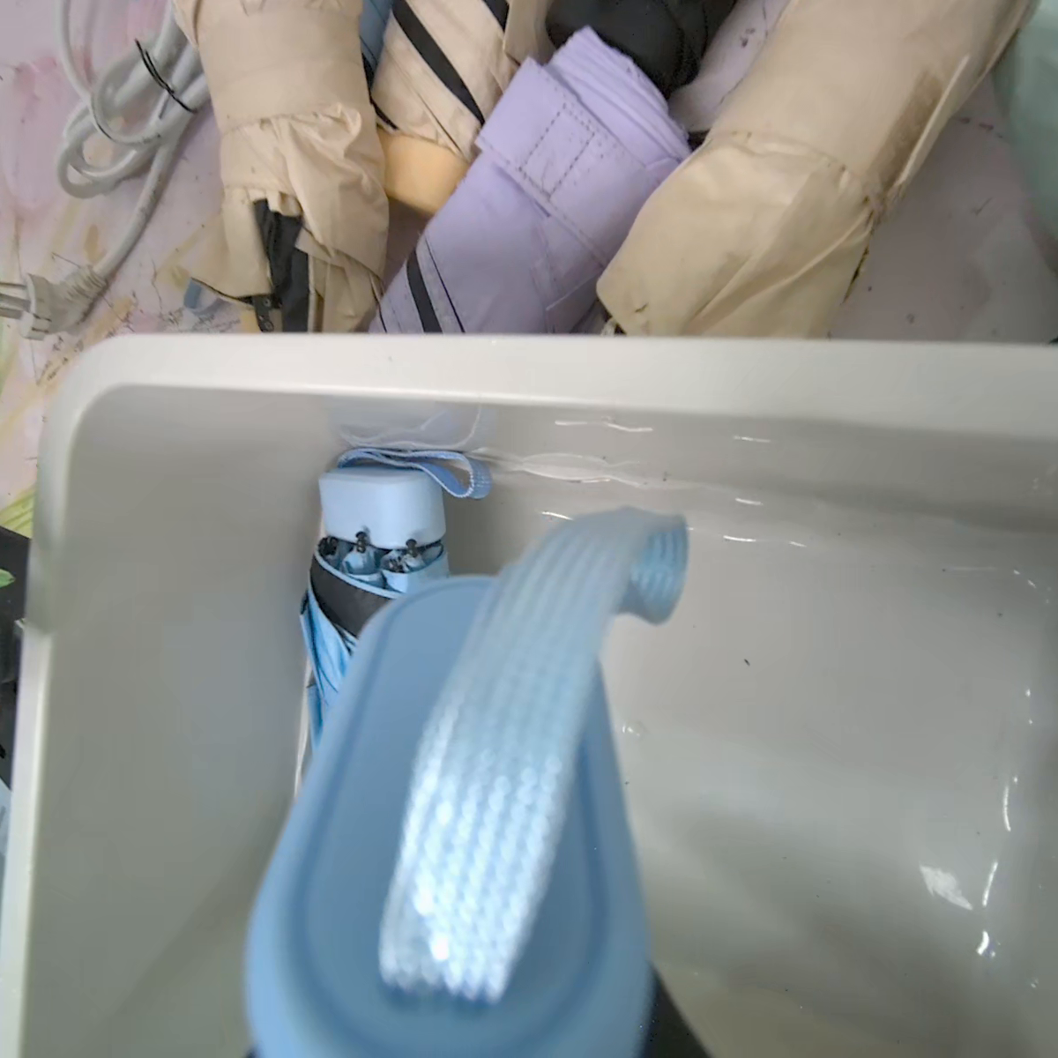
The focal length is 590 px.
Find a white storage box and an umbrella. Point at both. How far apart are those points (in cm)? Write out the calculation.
White storage box: pixel (964, 711), depth ≈ 19.6 cm
Umbrella: pixel (748, 244), depth ≈ 16.4 cm
Gap across the image ≈ 15.7 cm
Depth gap = 19.6 - 16.4 = 3.2 cm
Straight-line distance = √(gap across the image² + depth gap²) = √(15.7² + 3.2²) = 16.0 cm
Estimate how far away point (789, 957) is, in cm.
21.4
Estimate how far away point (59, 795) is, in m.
0.161
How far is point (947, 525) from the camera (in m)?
0.198
